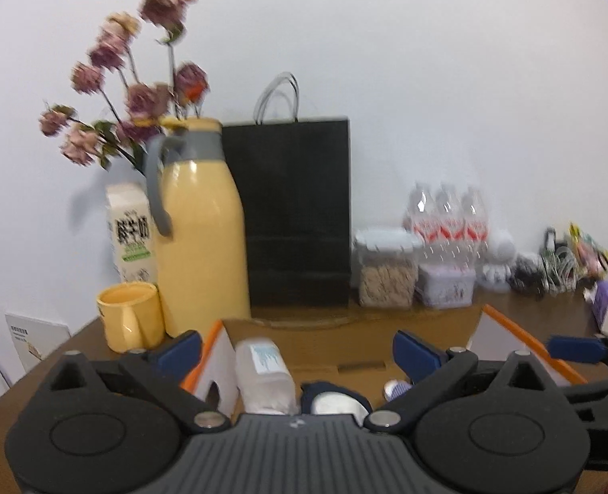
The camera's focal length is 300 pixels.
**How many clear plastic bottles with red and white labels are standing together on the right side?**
There are three clear plastic bottles with red and white labels.

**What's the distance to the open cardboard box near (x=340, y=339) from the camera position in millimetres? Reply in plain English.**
It's 325 millimeters away.

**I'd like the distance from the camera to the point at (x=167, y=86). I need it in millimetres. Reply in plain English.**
I'd say 388 millimeters.

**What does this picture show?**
It shows a gripper in front of an open box on a brown table, with a yellow jug, a mug, dried-looking flowers, a black bag, bottles and containers behind it.

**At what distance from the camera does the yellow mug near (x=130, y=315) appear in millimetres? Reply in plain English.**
Estimated at 319 millimeters.

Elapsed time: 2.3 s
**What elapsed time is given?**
The elapsed time given is 2.3 s.

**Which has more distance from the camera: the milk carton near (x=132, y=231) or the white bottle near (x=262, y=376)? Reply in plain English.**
The more distant is the milk carton.

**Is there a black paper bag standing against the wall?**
Yes, a black paper bag stands against the wall.

